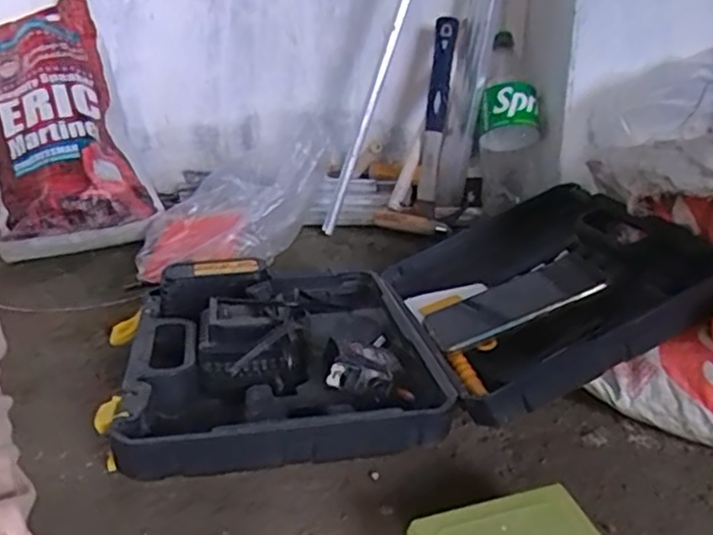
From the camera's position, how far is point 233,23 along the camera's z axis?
1103mm

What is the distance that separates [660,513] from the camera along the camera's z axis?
48.0cm

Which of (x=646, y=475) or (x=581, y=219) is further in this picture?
(x=581, y=219)

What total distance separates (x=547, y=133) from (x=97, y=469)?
83.2 cm

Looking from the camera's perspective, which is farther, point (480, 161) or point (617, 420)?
point (480, 161)

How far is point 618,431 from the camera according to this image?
22.95 inches

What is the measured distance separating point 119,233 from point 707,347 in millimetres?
782

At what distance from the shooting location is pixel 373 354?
0.599 meters

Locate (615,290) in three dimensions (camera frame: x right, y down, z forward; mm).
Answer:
(251, 22, 640)

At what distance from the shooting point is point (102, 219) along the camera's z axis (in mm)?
928

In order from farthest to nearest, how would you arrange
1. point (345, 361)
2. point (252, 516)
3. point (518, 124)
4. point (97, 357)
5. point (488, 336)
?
1. point (518, 124)
2. point (97, 357)
3. point (488, 336)
4. point (345, 361)
5. point (252, 516)

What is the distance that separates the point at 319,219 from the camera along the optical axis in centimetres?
108.3

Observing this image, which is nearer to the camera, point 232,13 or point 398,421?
point 398,421

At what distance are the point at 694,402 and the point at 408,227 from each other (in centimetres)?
49.8

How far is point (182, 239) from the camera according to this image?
3.052 ft

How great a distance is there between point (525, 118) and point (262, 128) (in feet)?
1.457

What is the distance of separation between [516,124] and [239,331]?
649 millimetres

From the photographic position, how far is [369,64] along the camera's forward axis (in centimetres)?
111.6

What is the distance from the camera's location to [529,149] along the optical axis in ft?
3.501

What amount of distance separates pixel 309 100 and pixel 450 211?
0.313 metres

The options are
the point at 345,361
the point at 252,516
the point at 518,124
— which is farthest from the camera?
the point at 518,124

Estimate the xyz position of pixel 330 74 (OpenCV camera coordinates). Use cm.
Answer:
(-4.5, -32.9, 113.7)

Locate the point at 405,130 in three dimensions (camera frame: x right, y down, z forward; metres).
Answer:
(0.089, -0.246, 1.199)
